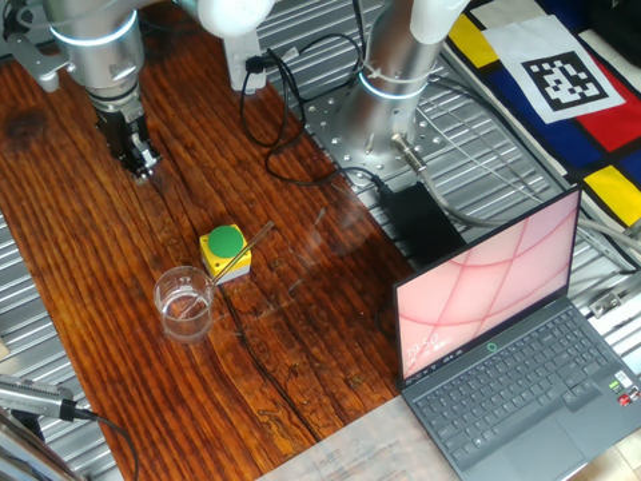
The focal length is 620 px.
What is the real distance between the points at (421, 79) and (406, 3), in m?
0.173
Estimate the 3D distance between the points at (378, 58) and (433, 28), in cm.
11.1
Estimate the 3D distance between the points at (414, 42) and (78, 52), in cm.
53.9
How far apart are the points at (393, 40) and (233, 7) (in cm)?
45.6
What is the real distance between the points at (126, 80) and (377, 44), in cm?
47.3
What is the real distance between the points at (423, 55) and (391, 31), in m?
0.068
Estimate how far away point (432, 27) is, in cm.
93.3
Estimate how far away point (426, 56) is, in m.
0.999
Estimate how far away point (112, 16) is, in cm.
66.6
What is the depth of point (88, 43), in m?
0.695
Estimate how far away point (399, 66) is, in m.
1.015
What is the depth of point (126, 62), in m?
0.727
